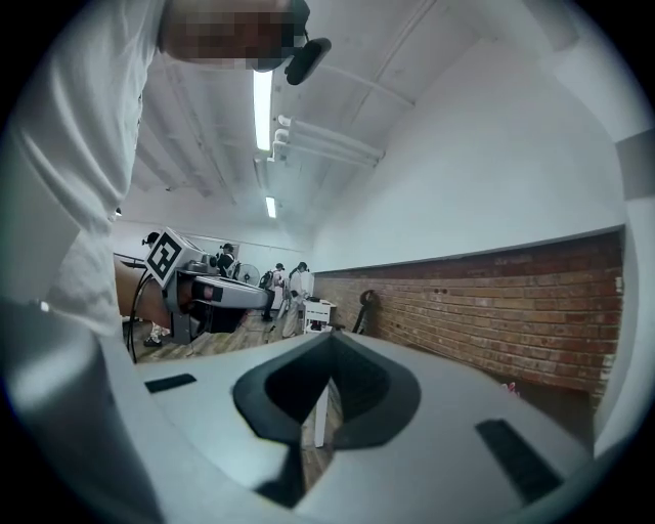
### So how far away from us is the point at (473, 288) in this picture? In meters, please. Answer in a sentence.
The point at (473, 288) sits about 0.75 metres away.

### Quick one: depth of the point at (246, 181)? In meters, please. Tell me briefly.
Approximately 3.68 metres.

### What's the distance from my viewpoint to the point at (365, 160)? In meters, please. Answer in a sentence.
It's 1.81 metres away.

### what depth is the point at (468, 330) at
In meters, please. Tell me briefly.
Looks like 0.72 metres.

